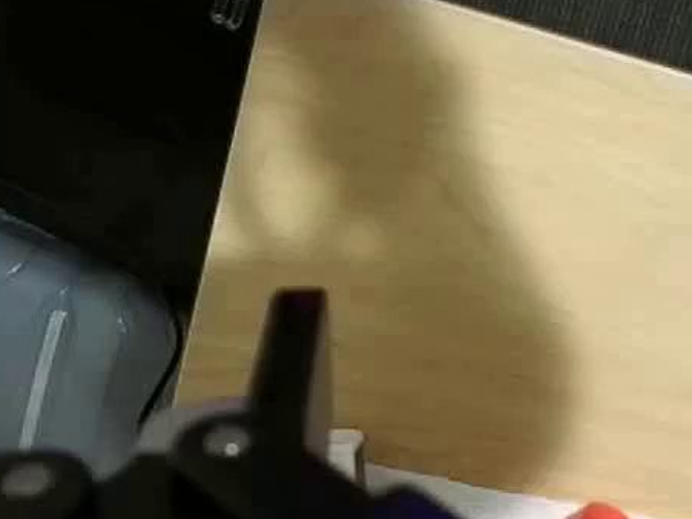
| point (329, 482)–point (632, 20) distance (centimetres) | 119.2 |
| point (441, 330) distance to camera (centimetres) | 56.6 |
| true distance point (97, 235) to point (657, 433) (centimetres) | 80.3 |
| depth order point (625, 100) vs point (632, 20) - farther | point (632, 20) |
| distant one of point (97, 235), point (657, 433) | point (97, 235) |
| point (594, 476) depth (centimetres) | 56.1 |
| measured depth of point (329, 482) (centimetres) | 10.9 |
